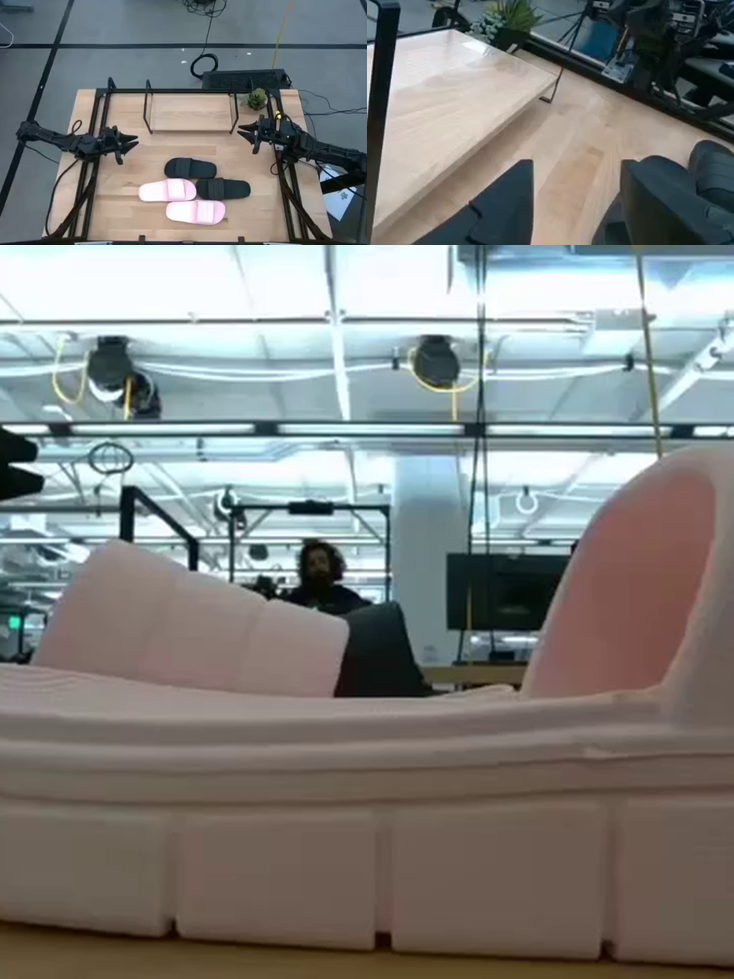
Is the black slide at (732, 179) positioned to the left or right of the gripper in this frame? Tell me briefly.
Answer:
From what I can see, right.
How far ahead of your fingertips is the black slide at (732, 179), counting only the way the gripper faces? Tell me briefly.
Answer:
Roughly 272 millimeters ahead of the tips.
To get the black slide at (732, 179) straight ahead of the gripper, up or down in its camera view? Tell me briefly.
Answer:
Down, in its own frame.
